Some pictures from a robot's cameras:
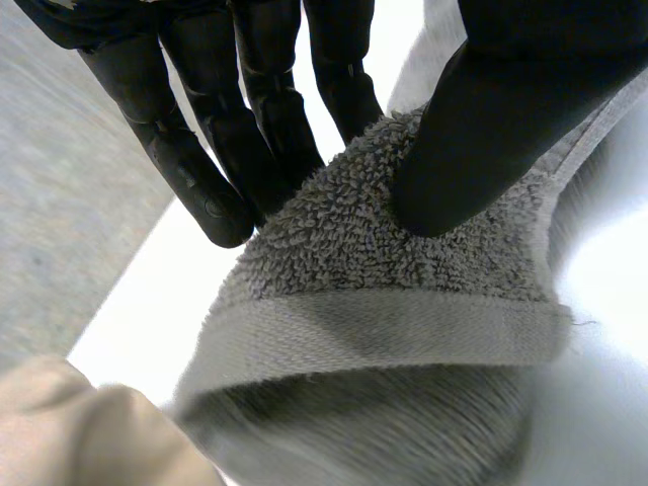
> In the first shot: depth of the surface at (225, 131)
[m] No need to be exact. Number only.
0.12
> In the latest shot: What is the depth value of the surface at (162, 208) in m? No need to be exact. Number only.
0.60
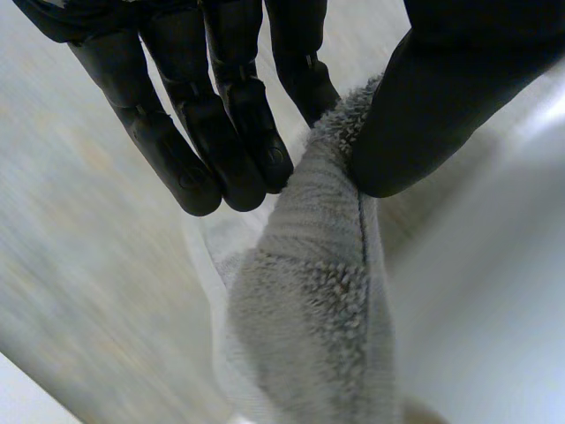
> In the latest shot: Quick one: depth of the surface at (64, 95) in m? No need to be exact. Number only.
0.48
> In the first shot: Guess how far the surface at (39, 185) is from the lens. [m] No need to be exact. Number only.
0.51
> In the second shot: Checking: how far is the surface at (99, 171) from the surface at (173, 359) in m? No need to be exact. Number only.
0.30
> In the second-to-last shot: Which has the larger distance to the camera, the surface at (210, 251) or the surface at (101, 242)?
surface at (101, 242)
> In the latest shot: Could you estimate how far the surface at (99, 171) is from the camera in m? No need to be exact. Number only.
0.49
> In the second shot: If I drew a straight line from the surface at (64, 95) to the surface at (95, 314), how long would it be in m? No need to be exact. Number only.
0.31
